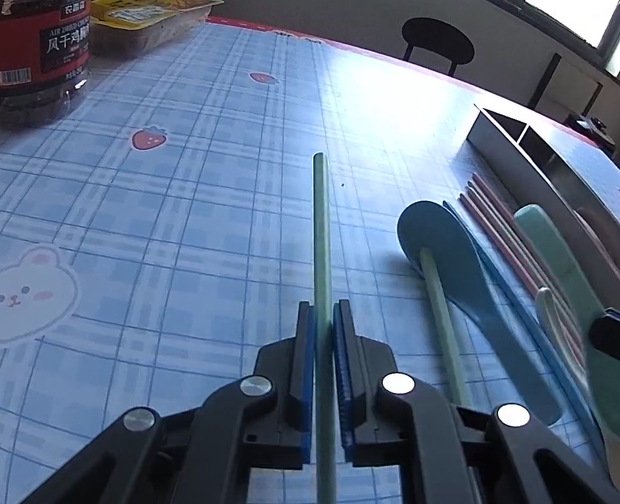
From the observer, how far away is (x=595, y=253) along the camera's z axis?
217 mm

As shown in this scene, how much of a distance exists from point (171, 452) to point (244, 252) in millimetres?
127

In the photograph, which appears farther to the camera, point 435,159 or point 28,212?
point 435,159

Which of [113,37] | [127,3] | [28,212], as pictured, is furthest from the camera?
[127,3]

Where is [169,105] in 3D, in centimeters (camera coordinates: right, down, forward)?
(-11.2, -11.4, 26.4)

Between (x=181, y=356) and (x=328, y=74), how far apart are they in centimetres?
36.1

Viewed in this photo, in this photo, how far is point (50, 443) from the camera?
9.8cm

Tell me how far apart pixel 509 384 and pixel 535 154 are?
1.022 feet

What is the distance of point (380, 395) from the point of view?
0.260 ft

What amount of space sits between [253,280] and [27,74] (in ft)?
0.690

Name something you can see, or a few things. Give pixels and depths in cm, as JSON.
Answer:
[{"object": "green chopstick", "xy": [321, 223], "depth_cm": 15.1}, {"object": "worktop", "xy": [110, 229], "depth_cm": 17.1}]

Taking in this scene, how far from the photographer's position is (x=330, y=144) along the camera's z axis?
11.10 inches

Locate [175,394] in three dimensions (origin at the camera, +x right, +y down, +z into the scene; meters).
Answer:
(-0.051, 0.055, 0.129)

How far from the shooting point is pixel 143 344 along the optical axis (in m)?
0.138

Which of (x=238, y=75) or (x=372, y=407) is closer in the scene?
(x=372, y=407)

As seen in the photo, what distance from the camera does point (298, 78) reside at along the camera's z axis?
36.3 centimetres

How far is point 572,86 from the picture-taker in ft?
4.096

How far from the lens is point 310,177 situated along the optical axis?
0.244 metres
